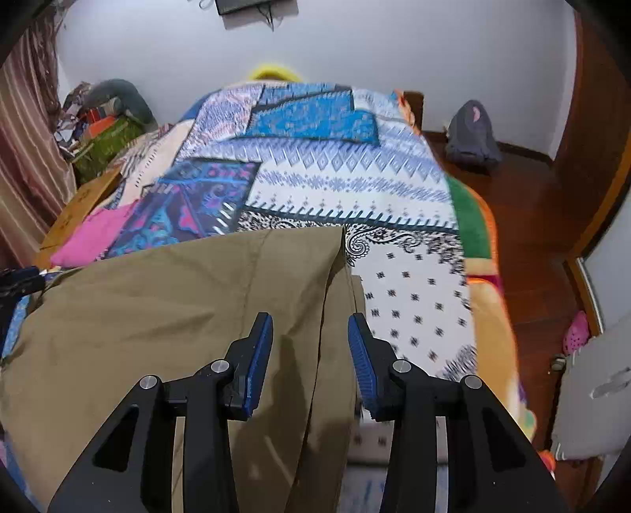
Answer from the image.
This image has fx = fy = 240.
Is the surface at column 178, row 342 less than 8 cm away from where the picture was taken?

no

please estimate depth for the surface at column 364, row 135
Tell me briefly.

28.6 cm, roughly.

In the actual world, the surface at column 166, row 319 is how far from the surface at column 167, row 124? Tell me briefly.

Straight line: 102.6 cm.

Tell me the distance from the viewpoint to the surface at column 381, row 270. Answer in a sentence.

It's roughly 20.8 cm from the lens.

